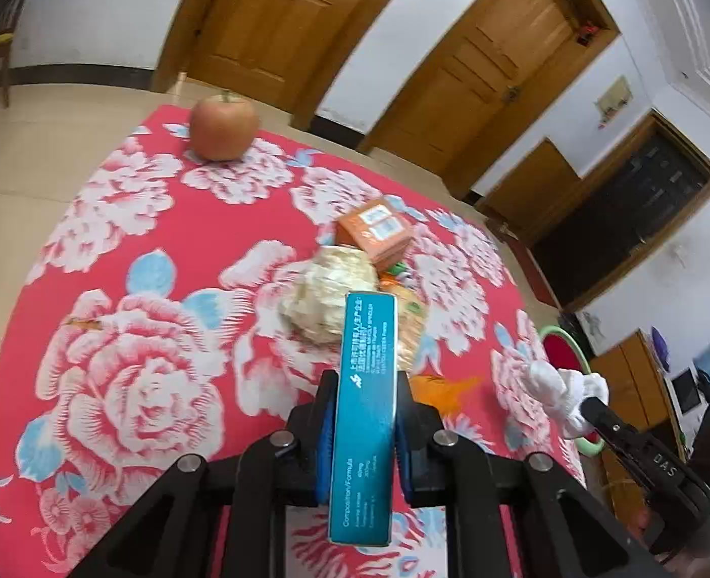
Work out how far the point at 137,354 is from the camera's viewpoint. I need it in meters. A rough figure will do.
About 0.13 meters
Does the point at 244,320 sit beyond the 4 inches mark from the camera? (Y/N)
Y
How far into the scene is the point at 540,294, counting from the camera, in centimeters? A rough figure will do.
About 216 centimeters
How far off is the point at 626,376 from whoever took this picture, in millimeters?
About 1256 millimeters
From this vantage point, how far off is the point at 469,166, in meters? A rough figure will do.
About 2.19 meters
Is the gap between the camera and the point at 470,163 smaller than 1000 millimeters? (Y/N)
N
